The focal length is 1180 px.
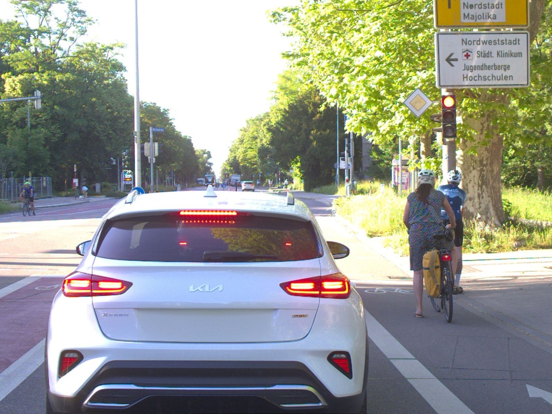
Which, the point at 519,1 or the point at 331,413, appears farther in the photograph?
the point at 519,1

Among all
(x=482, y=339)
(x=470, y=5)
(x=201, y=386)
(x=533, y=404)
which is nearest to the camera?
(x=201, y=386)

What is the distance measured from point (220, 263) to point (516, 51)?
1720 cm

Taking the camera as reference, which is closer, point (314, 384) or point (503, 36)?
point (314, 384)

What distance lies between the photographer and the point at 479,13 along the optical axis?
72.8 feet

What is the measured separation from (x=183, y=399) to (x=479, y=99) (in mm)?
19103

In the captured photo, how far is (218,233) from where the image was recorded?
651 cm

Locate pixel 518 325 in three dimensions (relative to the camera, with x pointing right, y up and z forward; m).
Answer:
(2.72, -1.32, 13.28)

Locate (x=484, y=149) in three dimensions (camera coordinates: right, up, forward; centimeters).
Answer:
(430, 117, 2436)

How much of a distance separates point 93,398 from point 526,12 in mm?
17711

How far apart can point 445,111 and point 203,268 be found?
1966 centimetres

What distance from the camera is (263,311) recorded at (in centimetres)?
609

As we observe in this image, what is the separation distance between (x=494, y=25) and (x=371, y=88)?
119 inches

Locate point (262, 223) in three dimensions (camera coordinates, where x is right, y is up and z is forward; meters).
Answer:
(-0.07, -0.09, 6.63)

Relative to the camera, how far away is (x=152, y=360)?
6.09m

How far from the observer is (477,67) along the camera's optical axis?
22204mm

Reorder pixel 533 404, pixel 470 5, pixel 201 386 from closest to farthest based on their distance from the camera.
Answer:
pixel 201 386 → pixel 533 404 → pixel 470 5

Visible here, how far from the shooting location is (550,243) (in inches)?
976

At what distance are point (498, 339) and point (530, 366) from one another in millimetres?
1613

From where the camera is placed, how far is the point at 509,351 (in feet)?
36.5

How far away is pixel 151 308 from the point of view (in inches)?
241

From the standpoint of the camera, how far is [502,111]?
84.1 feet

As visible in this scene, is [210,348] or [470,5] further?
[470,5]
